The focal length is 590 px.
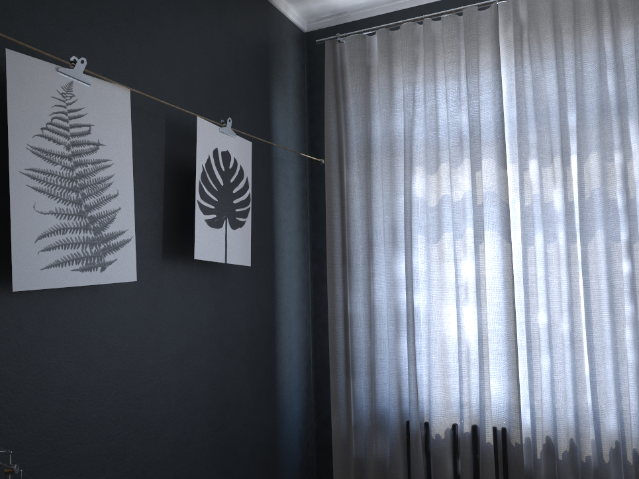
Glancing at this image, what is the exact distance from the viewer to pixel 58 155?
1.74m

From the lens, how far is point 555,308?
260 cm

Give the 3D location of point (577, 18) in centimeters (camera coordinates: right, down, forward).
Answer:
(116, -99, 266)

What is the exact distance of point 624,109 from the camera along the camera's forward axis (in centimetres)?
254

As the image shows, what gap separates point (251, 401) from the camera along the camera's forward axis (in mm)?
2743

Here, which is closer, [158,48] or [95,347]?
[95,347]

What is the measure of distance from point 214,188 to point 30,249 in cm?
89

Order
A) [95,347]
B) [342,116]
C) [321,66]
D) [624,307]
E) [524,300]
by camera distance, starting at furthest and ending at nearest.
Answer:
[321,66]
[342,116]
[524,300]
[624,307]
[95,347]

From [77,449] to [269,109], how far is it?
1.90 m

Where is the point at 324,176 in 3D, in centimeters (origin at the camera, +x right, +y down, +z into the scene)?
(3, -36, 339)

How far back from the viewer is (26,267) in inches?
63.6

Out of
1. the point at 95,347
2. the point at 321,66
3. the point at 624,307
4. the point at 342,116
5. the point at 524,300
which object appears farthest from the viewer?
the point at 321,66

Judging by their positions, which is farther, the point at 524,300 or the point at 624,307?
the point at 524,300

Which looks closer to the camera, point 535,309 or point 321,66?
point 535,309

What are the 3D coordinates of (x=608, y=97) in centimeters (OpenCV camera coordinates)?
(127, -62, 257)

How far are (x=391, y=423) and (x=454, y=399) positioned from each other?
338 millimetres

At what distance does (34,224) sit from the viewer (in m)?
1.65

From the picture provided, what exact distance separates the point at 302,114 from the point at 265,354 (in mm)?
1409

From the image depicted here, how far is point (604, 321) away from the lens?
2547 mm

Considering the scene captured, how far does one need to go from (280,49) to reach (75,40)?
1469 millimetres

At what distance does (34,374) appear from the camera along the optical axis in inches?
67.6

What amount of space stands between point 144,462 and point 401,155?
1886 mm

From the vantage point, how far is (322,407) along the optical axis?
3278 millimetres
